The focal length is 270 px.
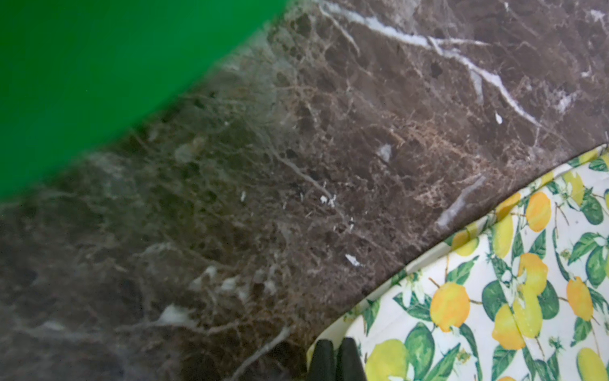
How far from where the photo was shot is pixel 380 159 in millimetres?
127

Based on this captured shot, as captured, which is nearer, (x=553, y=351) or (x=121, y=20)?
(x=121, y=20)

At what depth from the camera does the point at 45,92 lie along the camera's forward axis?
0.316ft

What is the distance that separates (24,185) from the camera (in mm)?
93

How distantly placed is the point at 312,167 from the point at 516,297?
0.431 ft

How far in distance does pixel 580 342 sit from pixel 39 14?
29.4cm

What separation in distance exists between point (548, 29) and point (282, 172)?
210 millimetres

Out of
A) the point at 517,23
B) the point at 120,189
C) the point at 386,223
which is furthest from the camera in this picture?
the point at 517,23

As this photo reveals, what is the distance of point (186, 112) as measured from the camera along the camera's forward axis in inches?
4.22

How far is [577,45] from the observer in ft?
0.594

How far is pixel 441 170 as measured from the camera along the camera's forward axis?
0.136 meters

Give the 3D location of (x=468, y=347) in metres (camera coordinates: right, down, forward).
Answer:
(0.081, 0.072, 0.125)

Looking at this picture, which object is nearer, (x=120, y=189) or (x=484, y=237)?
(x=120, y=189)

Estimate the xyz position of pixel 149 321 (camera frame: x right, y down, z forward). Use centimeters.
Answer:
(-5.1, 4.1, 9.7)

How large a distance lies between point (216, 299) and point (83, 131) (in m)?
0.068

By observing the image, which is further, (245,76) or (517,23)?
(517,23)

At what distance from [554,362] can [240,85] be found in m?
0.217

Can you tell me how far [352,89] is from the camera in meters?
0.127

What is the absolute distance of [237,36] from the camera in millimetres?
115

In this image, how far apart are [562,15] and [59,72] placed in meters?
0.288

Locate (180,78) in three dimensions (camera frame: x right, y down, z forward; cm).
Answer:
(-4.5, -3.9, 10.8)

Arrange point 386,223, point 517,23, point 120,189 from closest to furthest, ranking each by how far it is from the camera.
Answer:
1. point 120,189
2. point 386,223
3. point 517,23

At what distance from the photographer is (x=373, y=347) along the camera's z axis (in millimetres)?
111
